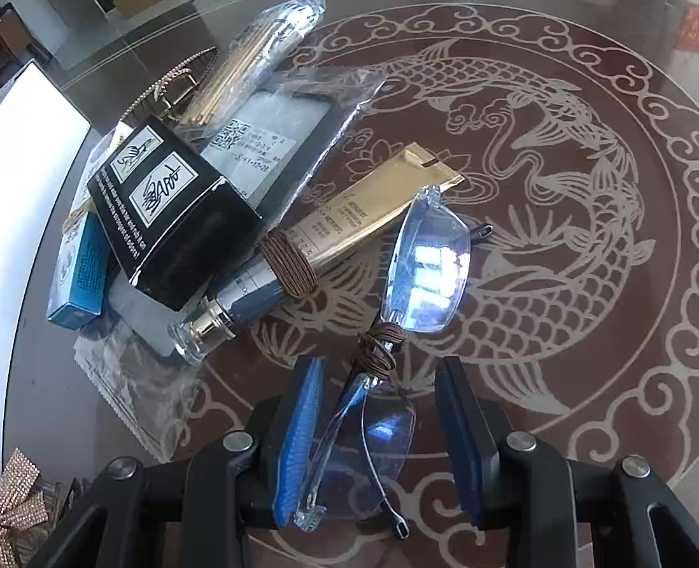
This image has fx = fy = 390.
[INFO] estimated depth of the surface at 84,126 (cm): 30
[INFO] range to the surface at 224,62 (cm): 23
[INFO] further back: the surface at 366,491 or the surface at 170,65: surface at 170,65
